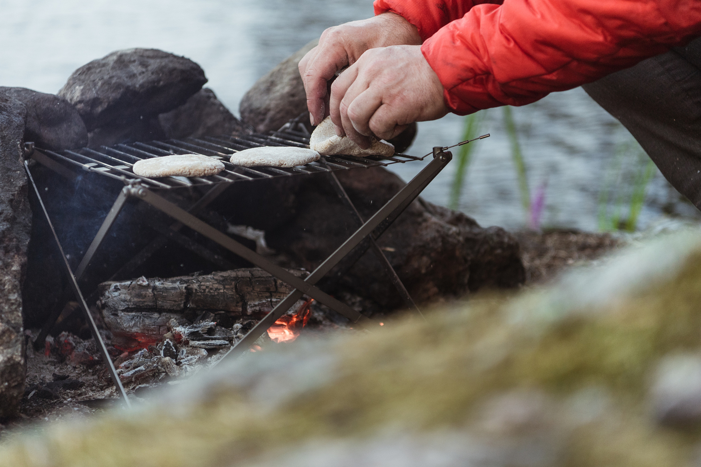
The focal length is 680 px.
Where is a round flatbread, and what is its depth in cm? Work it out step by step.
Position in the image: (178, 166)
Opposite edges: (132, 167), (223, 164)
Span in the image = √((223 − 132)² + (167 − 164)²) = 91 px
Physical span ≈ 9.3 cm
Distance from the camera = focal length × physical span / span in the image = 680 × 9.3 / 91 = 69.5 cm
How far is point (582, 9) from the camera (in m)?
0.592
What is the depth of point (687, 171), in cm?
84.2
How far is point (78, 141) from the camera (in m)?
0.891
